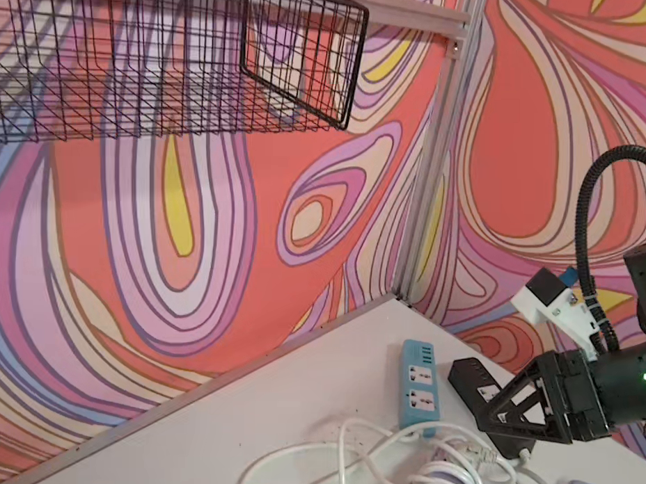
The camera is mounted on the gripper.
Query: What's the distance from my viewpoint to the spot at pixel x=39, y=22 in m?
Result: 0.411 m
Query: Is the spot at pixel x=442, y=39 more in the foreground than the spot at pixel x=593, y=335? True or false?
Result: false
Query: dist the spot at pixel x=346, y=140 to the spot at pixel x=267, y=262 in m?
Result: 0.199 m
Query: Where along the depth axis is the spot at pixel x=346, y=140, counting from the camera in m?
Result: 0.694 m
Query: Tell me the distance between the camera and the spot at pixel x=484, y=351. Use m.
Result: 0.838 m
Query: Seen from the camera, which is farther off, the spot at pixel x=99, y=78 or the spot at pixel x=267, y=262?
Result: the spot at pixel x=267, y=262
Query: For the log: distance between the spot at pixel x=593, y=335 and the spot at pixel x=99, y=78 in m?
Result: 0.484 m
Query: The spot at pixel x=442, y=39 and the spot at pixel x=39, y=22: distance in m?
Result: 0.540 m
